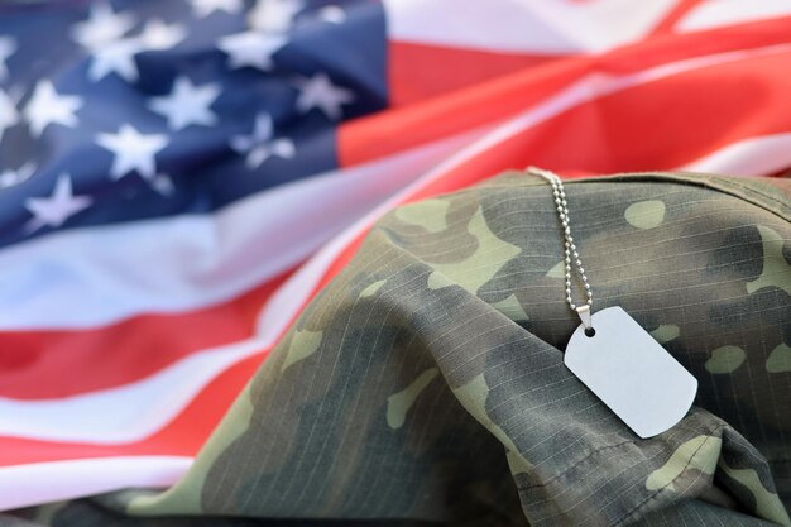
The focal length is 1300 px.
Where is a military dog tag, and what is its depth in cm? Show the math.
Position in the image: (631, 373)
Edge pixels: (580, 325), (680, 420)
Span in pixels = sqrt((680 - 580)**2 + (420 - 325)**2) = 138 px
Actual span ~ 4.9 cm
Depth = focal length * actual span / span in pixels = 1300 * 4.9 / 138 = 46.2 cm
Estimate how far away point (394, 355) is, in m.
0.48
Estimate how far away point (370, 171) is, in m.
0.60
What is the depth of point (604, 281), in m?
0.47
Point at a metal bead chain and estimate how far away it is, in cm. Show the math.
Position in the image: (566, 234)
Edge pixels: (549, 171), (588, 305)
Span in pixels = sqrt((588 - 549)**2 + (305 - 171)**2) = 140 px
Actual span ~ 5.3 cm
Depth = focal length * actual span / span in pixels = 1300 * 5.3 / 140 = 49.2 cm
